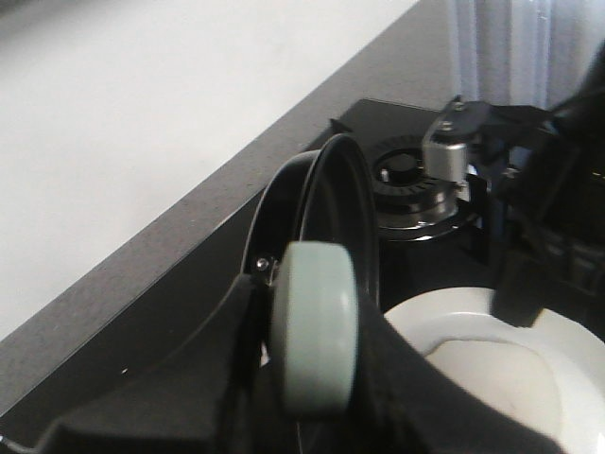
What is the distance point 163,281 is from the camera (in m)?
0.534

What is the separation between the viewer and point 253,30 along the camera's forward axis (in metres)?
0.647

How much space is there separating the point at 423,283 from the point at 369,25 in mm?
565

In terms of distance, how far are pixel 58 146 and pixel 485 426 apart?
1.747 feet

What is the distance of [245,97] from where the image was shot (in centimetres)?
67.0

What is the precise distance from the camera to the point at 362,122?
67.4cm

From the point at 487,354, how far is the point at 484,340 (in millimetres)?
11

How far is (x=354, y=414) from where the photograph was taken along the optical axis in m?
0.088

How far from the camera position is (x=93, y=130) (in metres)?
0.524

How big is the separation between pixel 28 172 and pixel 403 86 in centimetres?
52.5

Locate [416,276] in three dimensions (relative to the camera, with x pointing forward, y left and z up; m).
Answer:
(0.444, -0.108, -0.068)

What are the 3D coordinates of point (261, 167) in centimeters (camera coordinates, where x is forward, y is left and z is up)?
(66.4, 6.0, 5.5)

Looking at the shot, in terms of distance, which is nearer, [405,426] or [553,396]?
[405,426]

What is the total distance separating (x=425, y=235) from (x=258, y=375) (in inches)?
15.27

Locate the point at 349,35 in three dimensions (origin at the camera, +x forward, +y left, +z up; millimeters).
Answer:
(804, -79, 294)

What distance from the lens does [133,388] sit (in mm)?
69

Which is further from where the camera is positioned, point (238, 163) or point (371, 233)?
point (238, 163)

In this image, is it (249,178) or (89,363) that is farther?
(249,178)

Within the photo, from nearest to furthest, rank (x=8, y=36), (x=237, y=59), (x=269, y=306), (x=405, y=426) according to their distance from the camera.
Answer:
(x=405, y=426), (x=269, y=306), (x=8, y=36), (x=237, y=59)

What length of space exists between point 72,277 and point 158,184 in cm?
15.2

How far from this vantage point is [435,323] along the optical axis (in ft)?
1.166

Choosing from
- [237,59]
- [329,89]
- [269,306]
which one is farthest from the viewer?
[329,89]

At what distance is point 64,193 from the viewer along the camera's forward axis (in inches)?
20.58
